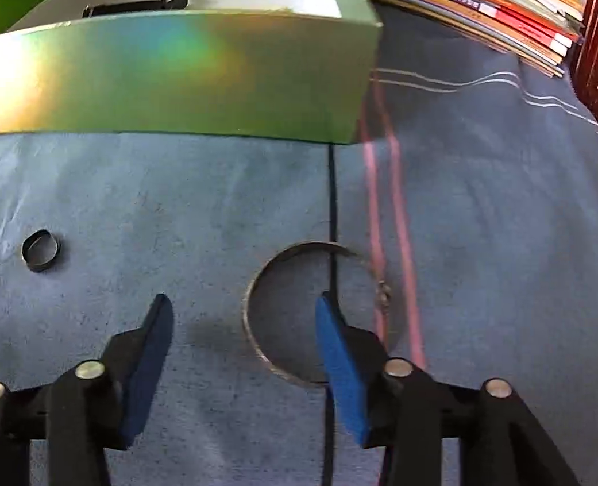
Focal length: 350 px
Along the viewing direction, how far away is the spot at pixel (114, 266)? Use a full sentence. The spot at pixel (114, 266) is at a depth of 13.7 cm.
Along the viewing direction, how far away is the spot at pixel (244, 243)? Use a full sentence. The spot at pixel (244, 243) is at a depth of 15.2 cm.
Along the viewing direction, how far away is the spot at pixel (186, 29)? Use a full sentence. The spot at pixel (186, 29) is at a depth of 12.5 cm.
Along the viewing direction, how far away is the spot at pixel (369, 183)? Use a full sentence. The spot at pixel (369, 183) is at a depth of 17.5 cm.
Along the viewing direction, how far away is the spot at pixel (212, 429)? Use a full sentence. The spot at pixel (212, 429) is at a depth of 10.9 cm.
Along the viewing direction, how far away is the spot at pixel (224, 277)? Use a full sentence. The spot at pixel (224, 277) is at a depth of 14.3 cm.
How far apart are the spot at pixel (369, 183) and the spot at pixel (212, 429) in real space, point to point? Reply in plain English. Straight-line distance, the spot at pixel (369, 183) to the spot at pixel (212, 429): 13.2 cm.
